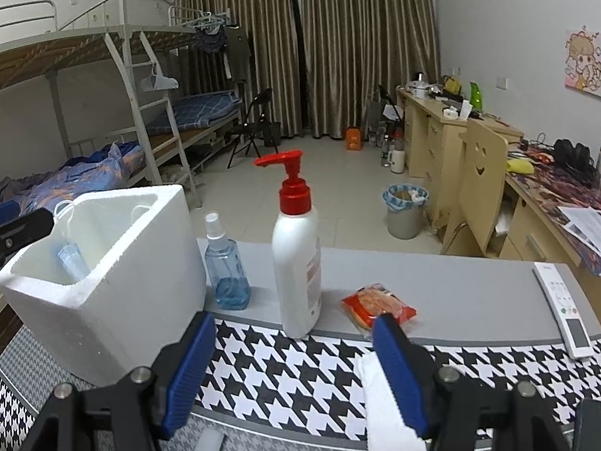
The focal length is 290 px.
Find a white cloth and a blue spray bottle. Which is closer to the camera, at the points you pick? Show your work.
White cloth: at (388, 439), depth ~ 19.4 cm
Blue spray bottle: at (228, 281), depth ~ 33.3 cm
Depths: 19.4 < 33.3
Closer to the camera: white cloth
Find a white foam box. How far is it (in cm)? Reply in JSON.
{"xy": [108, 323], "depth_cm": 17.2}
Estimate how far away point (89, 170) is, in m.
1.32
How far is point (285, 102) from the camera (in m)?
3.40
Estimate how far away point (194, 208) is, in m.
2.22
